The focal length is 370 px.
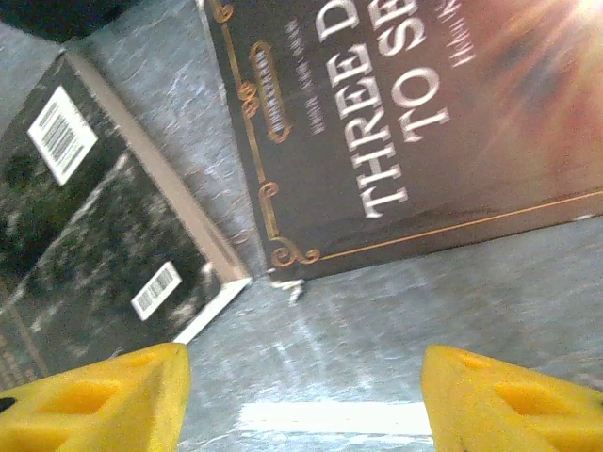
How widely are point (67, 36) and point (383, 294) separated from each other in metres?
0.202

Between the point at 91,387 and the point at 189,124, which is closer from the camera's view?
the point at 91,387

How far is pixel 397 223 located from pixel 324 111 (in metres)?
0.048

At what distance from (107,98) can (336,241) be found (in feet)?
0.425

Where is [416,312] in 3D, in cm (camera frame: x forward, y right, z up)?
(13.0, 4.0, -3.2)

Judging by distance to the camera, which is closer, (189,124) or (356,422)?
(356,422)

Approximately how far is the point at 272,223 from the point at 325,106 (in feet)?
0.156

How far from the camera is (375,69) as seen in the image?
0.413 feet

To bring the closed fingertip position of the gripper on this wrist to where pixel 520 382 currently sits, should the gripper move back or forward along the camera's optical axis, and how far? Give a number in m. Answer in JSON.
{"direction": "back", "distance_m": 0.022}

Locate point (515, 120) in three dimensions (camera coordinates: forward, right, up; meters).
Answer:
(0.112, 0.065, 0.032)

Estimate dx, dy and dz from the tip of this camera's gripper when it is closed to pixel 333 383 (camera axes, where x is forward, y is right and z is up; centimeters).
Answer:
(4.7, 1.0, -2.6)

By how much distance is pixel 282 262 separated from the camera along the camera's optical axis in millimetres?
141

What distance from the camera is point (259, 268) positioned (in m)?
0.152

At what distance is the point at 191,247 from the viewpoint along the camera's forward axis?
14.4 cm

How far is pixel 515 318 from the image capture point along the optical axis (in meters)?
0.120

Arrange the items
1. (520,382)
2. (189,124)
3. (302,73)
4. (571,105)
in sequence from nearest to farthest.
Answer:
(520,382) → (571,105) → (302,73) → (189,124)

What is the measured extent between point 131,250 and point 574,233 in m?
0.163

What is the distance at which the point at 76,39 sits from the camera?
190 millimetres

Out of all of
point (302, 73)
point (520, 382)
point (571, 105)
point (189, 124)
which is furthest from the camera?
point (189, 124)

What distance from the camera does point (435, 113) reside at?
0.120 metres

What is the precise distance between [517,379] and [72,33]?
236 mm

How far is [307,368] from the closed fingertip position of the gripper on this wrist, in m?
0.055

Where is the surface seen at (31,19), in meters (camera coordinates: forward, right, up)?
(0.174, -0.131, 0.097)

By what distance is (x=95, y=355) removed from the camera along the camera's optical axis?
16.1cm

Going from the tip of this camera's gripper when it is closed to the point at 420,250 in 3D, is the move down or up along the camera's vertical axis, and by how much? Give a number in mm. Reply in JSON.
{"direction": "up", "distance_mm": 26}

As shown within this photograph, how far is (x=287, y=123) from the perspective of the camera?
0.138 metres

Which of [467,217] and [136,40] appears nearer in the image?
[467,217]
